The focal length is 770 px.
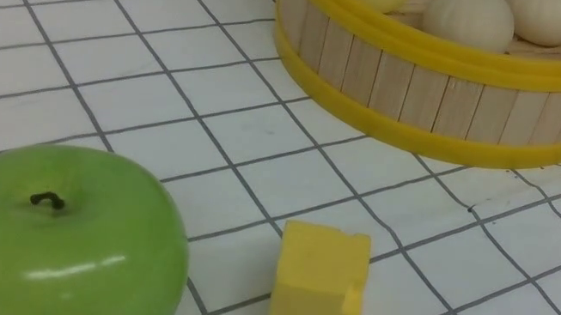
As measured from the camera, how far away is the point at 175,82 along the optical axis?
0.421 m

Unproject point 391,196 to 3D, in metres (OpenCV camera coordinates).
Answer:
(0.054, 0.019, 0.377)

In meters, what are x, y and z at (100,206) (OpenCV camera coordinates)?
(-0.055, 0.015, 0.251)

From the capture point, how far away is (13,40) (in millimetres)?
425

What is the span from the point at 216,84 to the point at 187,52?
0.102 feet

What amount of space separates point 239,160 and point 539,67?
154mm

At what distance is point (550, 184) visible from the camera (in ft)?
1.329

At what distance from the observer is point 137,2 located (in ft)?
1.557

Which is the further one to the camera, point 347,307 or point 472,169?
point 472,169

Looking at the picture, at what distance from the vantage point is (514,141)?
39.5 centimetres

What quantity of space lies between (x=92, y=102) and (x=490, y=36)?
0.689 ft

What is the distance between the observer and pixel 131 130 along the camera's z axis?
0.386m

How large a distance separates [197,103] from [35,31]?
3.79 inches

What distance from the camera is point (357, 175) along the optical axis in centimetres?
38.5

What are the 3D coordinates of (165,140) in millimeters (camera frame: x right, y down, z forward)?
(-54, -8, 384)

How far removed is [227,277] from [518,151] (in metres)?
0.175

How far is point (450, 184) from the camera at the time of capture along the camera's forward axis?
15.42 inches

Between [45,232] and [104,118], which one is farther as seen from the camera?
[104,118]

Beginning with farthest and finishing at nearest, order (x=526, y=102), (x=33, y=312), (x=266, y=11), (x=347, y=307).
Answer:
1. (x=266, y=11)
2. (x=526, y=102)
3. (x=347, y=307)
4. (x=33, y=312)

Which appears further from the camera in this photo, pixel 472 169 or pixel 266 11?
pixel 266 11

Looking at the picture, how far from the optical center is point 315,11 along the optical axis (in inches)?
16.04

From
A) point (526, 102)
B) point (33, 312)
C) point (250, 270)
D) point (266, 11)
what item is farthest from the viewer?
point (266, 11)

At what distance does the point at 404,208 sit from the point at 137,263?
6.32 inches
